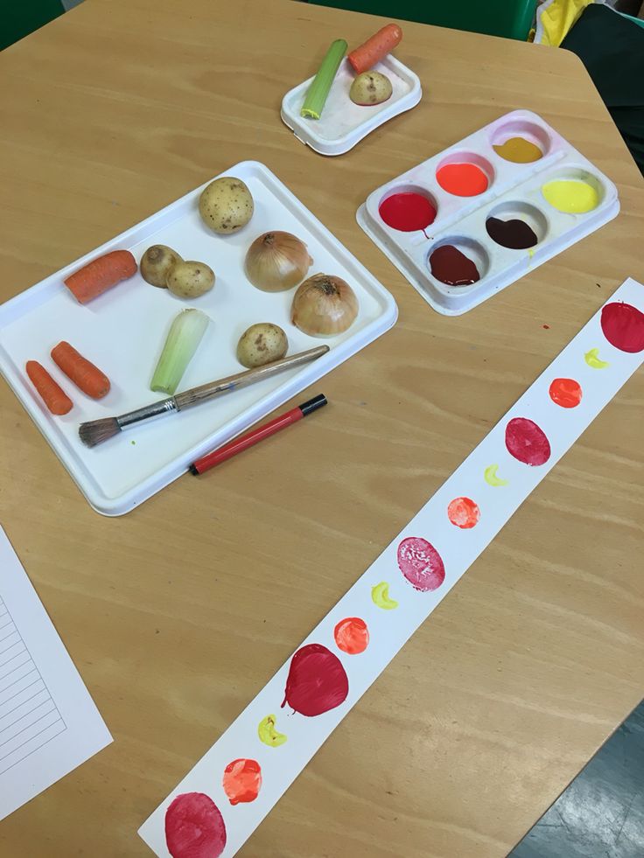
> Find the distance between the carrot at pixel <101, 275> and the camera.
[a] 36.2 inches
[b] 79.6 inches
a
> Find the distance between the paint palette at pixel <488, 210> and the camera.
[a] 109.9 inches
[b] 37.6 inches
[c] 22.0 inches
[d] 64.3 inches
b
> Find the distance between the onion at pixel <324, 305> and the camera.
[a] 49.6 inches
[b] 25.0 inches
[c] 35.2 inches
c
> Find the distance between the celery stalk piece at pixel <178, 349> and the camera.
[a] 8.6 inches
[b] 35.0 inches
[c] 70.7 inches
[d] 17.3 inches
b
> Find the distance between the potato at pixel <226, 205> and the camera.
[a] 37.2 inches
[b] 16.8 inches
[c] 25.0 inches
a
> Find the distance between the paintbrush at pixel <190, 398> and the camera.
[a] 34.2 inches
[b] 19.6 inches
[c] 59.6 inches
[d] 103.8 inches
a
